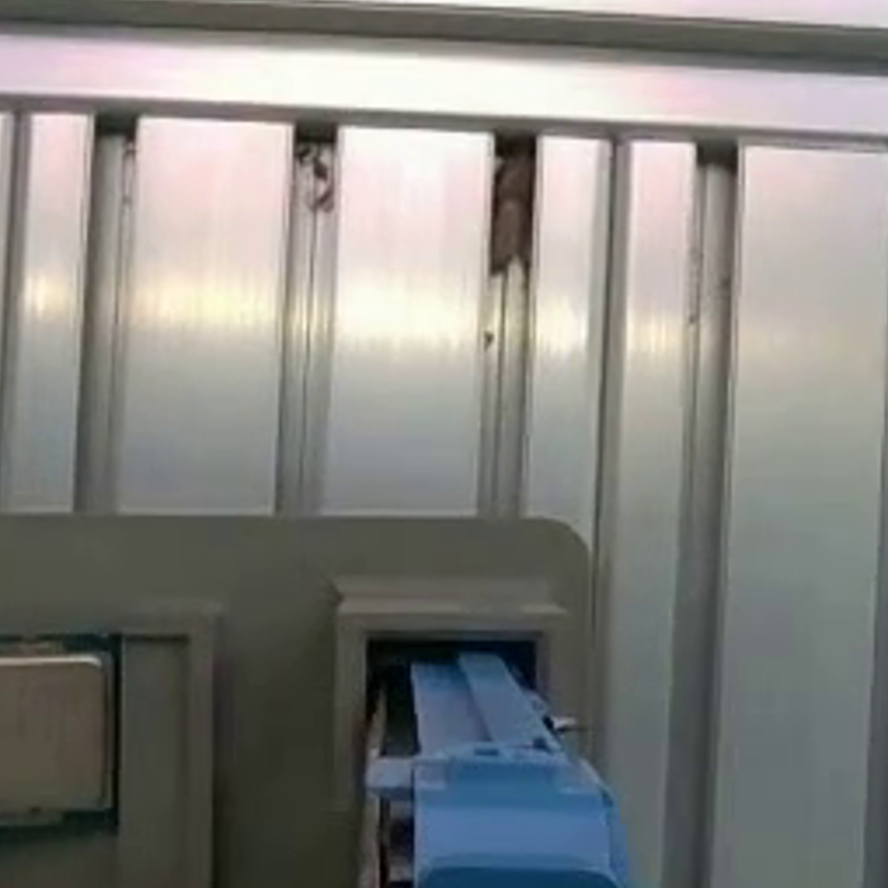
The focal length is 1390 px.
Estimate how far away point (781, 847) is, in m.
0.272
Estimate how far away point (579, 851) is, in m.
0.124
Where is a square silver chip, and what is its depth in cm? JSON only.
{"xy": [22, 715], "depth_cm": 25.5}
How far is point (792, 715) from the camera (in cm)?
27.3
